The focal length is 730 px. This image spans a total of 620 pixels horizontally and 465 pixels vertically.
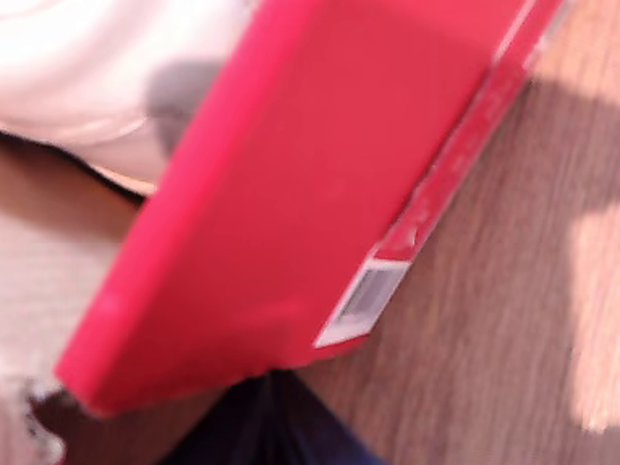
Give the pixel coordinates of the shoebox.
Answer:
[361, 119]

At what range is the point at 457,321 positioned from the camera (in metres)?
0.172

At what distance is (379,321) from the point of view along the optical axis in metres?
0.178

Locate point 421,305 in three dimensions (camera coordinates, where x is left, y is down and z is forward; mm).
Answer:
(-26, 17, 175)

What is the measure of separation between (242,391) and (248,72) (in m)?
0.061

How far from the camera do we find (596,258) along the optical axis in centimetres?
16.3

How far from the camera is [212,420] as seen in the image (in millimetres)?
107

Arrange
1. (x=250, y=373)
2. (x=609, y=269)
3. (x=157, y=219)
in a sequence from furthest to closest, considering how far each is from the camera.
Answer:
(x=609, y=269) > (x=250, y=373) > (x=157, y=219)

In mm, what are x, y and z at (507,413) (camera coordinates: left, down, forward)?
(-44, 40, 167)

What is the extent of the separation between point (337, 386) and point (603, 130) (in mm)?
84

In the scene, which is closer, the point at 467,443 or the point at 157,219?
the point at 157,219

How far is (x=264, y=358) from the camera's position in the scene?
116 mm

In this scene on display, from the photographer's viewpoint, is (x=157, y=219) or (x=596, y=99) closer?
(x=157, y=219)

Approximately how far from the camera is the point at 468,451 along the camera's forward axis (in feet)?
0.555

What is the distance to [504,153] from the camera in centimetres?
17.1

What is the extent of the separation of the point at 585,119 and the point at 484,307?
0.047 meters

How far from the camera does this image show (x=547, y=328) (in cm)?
16.6

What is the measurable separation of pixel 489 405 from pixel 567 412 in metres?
0.016
